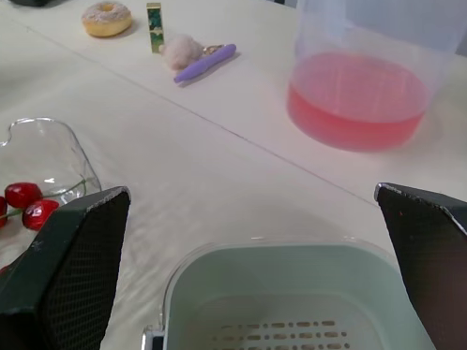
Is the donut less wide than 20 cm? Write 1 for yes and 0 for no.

1

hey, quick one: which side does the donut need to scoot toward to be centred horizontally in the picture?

right

